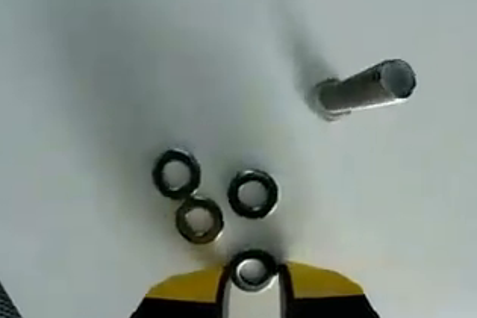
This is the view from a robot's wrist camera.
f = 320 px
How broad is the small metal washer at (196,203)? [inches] 0.7 inches
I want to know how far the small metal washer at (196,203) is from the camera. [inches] 4.7 inches
